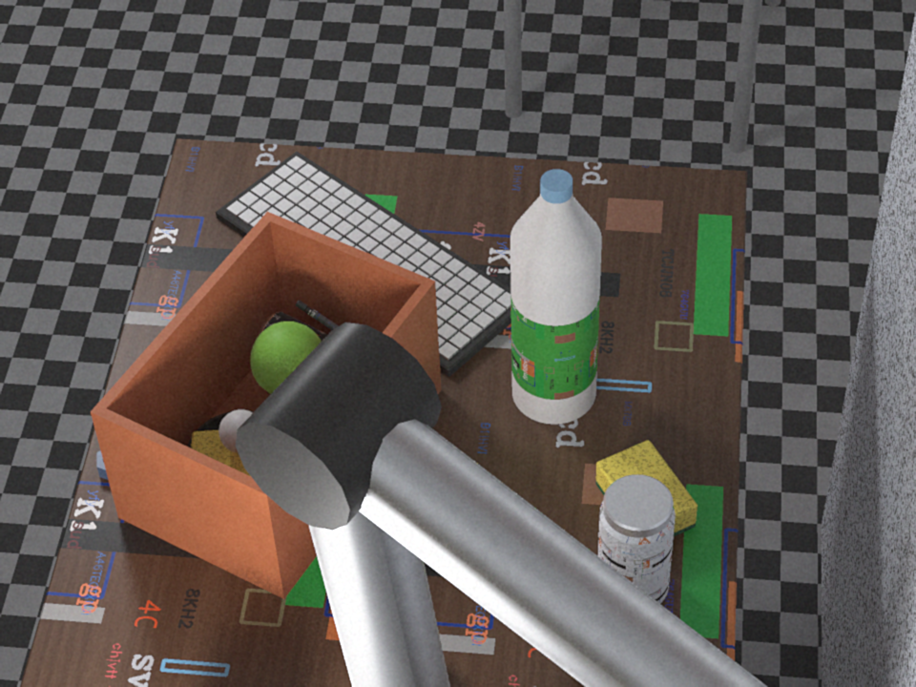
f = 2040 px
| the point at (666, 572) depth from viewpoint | 1.93 m. |
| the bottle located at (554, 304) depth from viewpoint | 1.97 m. |
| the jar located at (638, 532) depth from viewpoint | 1.86 m. |
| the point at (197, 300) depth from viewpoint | 2.01 m. |
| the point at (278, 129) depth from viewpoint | 3.43 m. |
